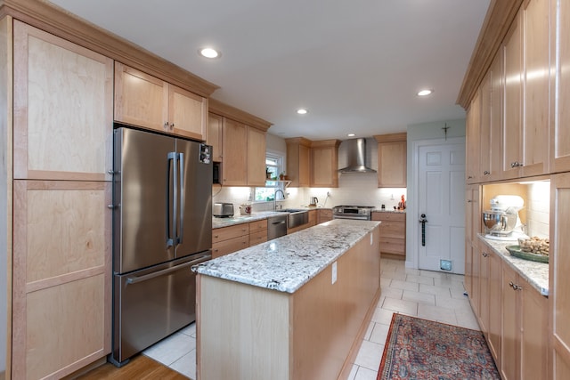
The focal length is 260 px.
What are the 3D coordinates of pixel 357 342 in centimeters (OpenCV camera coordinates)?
(60, 126, 218)

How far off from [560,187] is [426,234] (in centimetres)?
372

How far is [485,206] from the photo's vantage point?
2482 mm

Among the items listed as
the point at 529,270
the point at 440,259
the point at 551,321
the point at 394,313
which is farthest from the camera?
the point at 440,259

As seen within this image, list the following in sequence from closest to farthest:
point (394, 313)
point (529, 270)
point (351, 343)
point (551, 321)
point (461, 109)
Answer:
point (551, 321)
point (529, 270)
point (351, 343)
point (394, 313)
point (461, 109)

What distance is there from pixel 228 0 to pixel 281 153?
13.3 feet

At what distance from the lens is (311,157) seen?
6074 millimetres

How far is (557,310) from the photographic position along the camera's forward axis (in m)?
1.01

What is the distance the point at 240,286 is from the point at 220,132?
2.69m

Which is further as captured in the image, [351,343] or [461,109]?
[461,109]

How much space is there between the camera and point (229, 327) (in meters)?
1.26

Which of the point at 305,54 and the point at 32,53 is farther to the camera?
the point at 305,54

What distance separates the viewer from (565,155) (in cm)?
97

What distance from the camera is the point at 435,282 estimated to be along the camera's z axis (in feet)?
12.5

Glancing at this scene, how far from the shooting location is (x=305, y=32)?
6.06 feet

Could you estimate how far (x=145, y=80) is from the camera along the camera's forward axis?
223 cm

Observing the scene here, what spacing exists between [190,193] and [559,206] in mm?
2448

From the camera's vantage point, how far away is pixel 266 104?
3.45 m

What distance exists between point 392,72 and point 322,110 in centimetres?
131

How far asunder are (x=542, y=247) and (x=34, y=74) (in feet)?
10.6

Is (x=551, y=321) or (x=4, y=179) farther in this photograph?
(x=4, y=179)

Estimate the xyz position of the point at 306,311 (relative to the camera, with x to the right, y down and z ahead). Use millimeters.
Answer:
(102, 567, 1234)

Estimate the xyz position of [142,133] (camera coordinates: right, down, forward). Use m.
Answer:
(-1.13, -0.44, 2.08)
